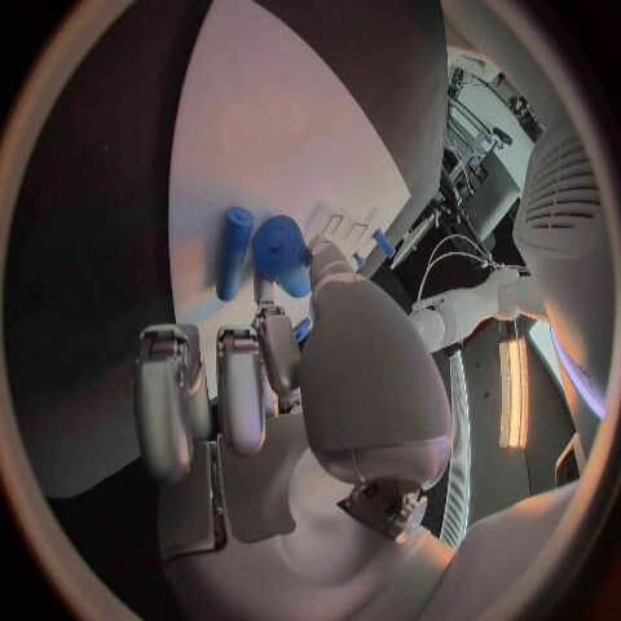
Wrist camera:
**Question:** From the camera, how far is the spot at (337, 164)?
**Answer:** 11 centimetres.

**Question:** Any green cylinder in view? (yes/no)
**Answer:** No.

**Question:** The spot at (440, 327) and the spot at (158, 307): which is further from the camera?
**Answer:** The spot at (440, 327).

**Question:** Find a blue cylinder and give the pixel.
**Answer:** (237, 250)

